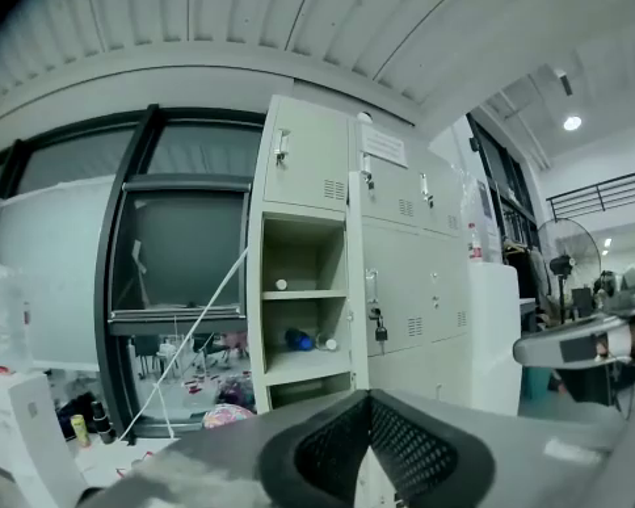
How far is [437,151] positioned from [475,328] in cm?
173.2

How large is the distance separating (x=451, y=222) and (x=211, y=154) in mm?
1641

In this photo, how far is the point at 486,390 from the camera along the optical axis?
56.5 cm

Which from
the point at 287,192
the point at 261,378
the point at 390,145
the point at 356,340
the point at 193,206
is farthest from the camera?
the point at 193,206

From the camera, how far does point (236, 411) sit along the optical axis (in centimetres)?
77.7

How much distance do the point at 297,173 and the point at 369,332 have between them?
523 millimetres

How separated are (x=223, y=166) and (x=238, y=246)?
634 mm

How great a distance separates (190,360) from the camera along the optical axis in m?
1.24

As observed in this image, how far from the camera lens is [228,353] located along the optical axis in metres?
1.28

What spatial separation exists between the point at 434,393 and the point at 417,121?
208.5 cm

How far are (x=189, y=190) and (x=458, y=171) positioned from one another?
5.366 feet

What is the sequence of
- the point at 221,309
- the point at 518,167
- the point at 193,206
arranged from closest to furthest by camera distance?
the point at 221,309
the point at 193,206
the point at 518,167

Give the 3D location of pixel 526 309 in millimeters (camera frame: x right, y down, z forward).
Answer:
(1677, 385, 1009)

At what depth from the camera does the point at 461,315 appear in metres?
0.67

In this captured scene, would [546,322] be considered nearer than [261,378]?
No

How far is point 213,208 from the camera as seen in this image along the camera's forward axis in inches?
49.76

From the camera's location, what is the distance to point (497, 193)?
8.017ft

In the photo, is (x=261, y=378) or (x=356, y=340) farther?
(x=261, y=378)

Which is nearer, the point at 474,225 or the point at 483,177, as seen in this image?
the point at 474,225

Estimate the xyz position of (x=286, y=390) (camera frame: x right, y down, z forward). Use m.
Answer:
(-0.166, 0.606, 0.781)

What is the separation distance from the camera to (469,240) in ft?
2.70

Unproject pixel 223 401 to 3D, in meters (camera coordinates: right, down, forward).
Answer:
(-0.693, 0.953, 1.112)

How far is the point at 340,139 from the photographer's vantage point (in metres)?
0.68
